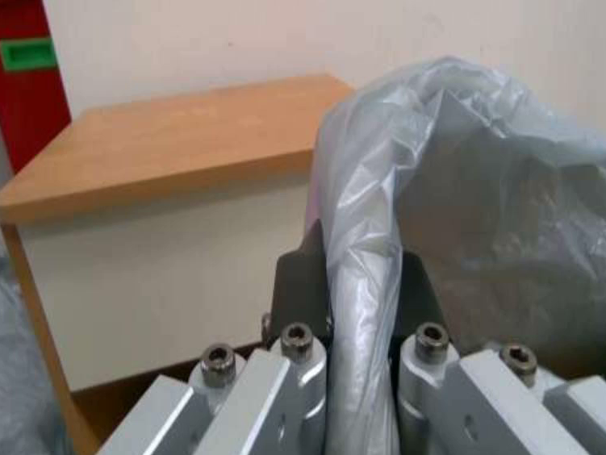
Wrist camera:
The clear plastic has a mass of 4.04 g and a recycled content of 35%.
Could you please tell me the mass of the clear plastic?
4.04 g
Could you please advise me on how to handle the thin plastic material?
Please grip it gently and lift it slowly so that it doesn't snag or tear.
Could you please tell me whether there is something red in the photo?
Yes, there is something red in the upper left corner.
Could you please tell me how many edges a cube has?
Twelve edges
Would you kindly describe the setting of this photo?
Indoors, near a pale wall
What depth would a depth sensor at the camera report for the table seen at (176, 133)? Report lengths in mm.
450
